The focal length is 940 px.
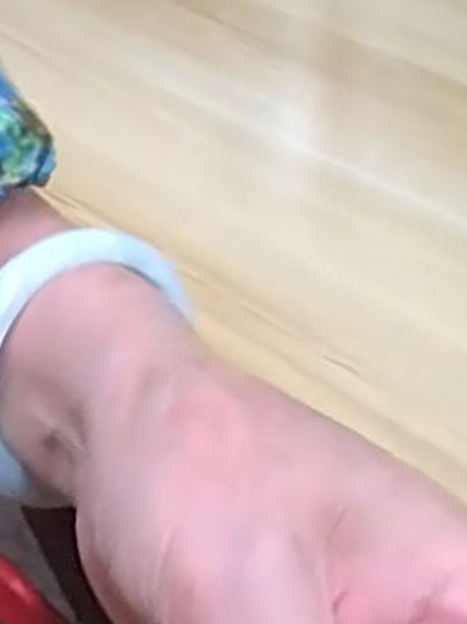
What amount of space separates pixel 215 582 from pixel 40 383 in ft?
0.267

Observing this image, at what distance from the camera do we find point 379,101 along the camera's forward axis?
48.4cm

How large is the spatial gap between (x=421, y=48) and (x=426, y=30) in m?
0.018

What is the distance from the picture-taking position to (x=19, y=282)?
0.766 ft

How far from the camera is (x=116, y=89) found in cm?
49.7

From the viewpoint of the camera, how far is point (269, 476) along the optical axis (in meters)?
0.164

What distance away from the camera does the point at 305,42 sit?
525 mm

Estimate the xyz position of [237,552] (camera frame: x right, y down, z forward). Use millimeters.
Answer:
(1, 38, 156)

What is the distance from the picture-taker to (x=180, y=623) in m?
0.157

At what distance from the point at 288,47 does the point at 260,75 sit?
3.0 cm

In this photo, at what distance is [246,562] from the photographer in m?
0.155

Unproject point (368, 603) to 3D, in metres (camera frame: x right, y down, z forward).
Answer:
(0.023, 0.047, 0.161)

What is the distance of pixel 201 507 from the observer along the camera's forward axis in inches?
6.35

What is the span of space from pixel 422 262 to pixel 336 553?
258mm

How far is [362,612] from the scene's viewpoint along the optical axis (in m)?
0.161

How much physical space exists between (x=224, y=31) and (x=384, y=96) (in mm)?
113

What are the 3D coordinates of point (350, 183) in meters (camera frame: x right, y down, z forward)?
(0.056, -0.062, 0.445)
